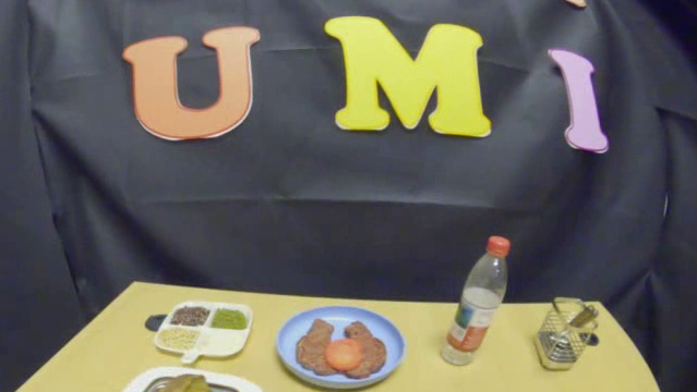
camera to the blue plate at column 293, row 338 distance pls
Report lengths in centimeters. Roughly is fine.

53 centimetres

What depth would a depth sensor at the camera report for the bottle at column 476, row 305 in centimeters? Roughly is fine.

49 centimetres

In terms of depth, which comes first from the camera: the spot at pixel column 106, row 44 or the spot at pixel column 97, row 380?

the spot at pixel column 97, row 380

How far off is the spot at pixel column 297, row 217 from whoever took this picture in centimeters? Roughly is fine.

78 centimetres

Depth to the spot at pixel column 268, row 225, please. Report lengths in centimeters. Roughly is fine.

78 centimetres

